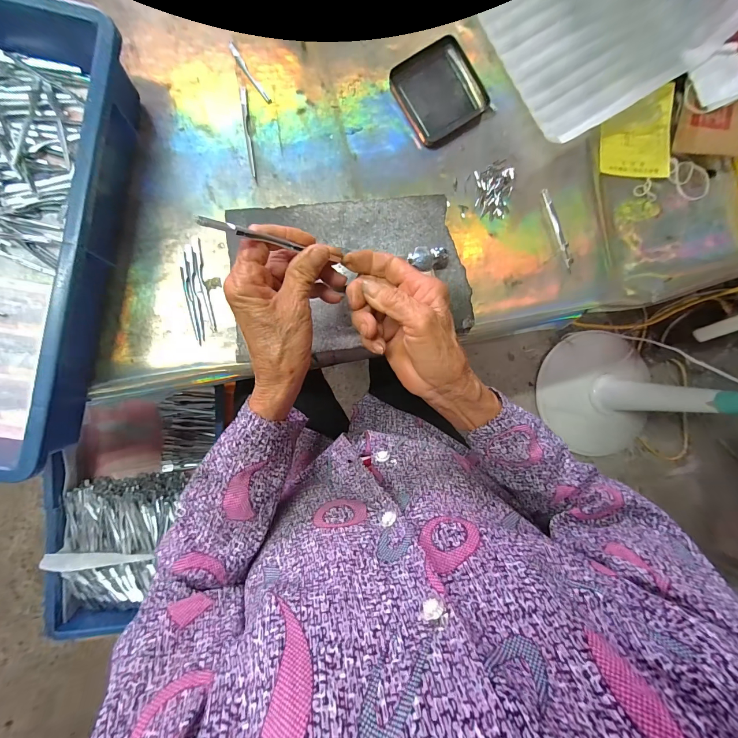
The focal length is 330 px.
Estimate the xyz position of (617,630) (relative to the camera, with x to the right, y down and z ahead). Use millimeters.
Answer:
(127, 134, 168)

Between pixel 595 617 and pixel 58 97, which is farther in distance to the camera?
pixel 58 97

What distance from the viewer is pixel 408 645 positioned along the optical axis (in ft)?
0.529

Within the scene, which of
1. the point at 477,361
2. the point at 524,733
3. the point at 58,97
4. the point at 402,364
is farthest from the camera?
the point at 477,361

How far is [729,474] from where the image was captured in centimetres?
110.4

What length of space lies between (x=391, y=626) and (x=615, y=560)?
0.156 metres

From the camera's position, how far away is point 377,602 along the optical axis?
189 mm

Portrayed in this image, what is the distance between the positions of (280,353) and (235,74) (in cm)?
39.1

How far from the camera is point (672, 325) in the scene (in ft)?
3.340

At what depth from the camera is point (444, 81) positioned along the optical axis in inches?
16.43

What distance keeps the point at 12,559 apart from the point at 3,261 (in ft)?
3.285

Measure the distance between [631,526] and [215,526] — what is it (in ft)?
1.065

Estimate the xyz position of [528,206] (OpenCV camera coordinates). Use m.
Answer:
(0.209, -0.213, 0.431)

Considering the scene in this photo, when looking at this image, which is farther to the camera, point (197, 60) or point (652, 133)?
point (652, 133)

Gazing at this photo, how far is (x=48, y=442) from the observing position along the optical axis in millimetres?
302

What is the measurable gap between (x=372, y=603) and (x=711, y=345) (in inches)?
52.91

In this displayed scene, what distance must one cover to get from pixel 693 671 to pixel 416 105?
543mm

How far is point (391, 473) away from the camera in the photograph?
1.005 ft

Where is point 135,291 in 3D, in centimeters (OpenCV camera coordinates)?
(-26.5, -8.8, 37.4)

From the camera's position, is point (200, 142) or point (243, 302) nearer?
point (243, 302)

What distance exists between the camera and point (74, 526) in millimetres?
586

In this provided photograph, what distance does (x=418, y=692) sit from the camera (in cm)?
14.1

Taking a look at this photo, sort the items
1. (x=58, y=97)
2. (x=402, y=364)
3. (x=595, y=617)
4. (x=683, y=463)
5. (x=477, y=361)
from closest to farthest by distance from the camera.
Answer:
(x=595, y=617), (x=402, y=364), (x=58, y=97), (x=477, y=361), (x=683, y=463)
